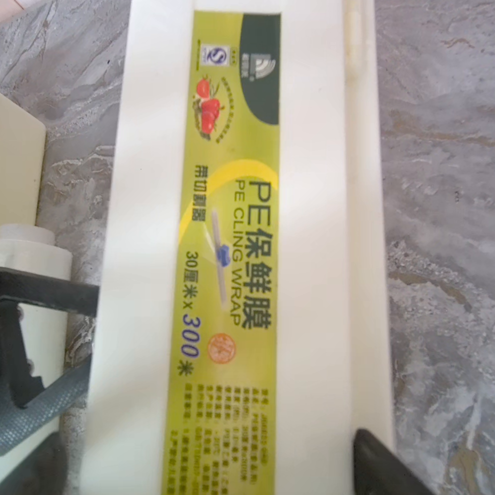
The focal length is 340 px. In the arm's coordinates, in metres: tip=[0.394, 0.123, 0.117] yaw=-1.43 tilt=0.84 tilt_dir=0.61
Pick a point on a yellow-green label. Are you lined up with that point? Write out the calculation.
Yellow-green label: at (222, 392)
Going straight down, the gripper lands at: (213, 451)
Error right in the picture ≈ 0.003 m
Error up in the picture ≈ 0.016 m
Picture right, in the arm's axes = (cos(yaw), sin(yaw)) = (cos(-1.43), sin(-1.43)) = (0.140, -0.990)
Picture up, in the arm's axes = (-sin(yaw), cos(yaw)) = (0.990, 0.140)
Move = error right × picture right + error up × picture up = 0.003 × (0.140, -0.990) + 0.016 × (0.990, 0.140) = (0.016, -0.001) m
New position = tip + move = (0.394, 0.123) + (0.016, -0.001) = (0.410, 0.122) m
Length of the move = √(0.016² + (-0.001)²) = 0.016 m
Lined up (within 0.02 m)? 0.016 < 0.02, so yes
